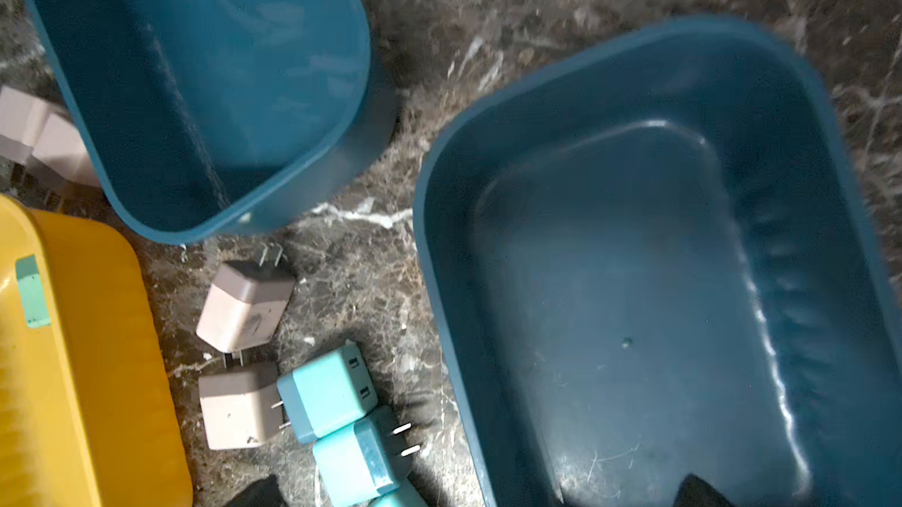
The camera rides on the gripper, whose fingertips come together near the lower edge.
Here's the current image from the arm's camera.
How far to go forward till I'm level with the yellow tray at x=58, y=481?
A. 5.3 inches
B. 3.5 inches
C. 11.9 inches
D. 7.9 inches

A

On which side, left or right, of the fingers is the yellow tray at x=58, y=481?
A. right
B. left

B

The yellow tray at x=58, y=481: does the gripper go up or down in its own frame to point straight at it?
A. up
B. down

B

